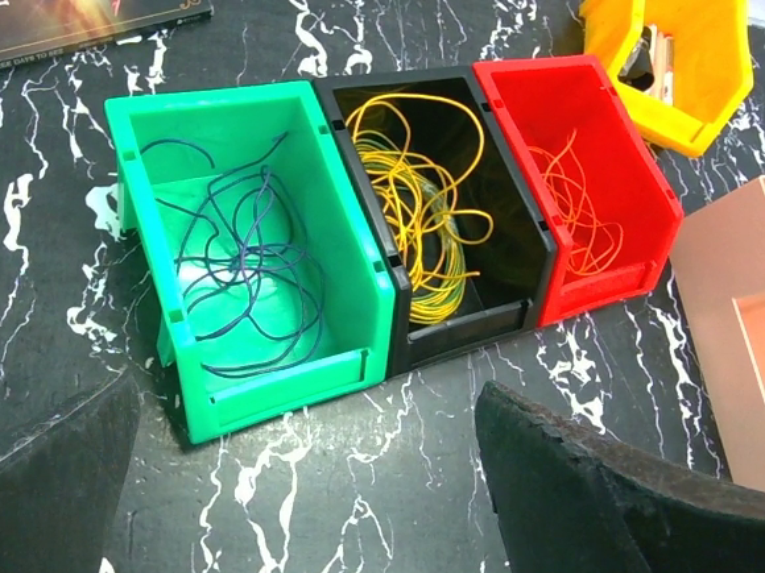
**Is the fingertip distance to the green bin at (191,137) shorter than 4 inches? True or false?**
False.

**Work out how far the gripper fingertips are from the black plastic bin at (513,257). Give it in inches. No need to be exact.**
~11 inches.

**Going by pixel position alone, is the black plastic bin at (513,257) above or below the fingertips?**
Above.

